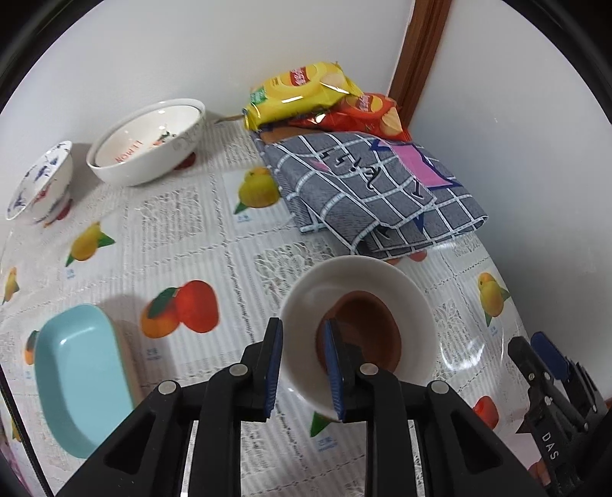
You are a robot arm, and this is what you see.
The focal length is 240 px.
<question>Compared with the yellow snack bag at (x=303, y=92), is the fruit-print tablecloth at (x=214, y=236) closer to the camera? Yes or no?</question>
<answer>yes</answer>
<question>Compared with the folded grey checked cloth at (x=374, y=191), is the white bowl at (x=368, y=274) closer to the camera? Yes or no?</question>
<answer>yes</answer>
<question>Compared with the brown bowl at (x=364, y=329), is the red snack bag at (x=374, y=110) closer to the camera? Yes or no?</question>
<answer>no</answer>
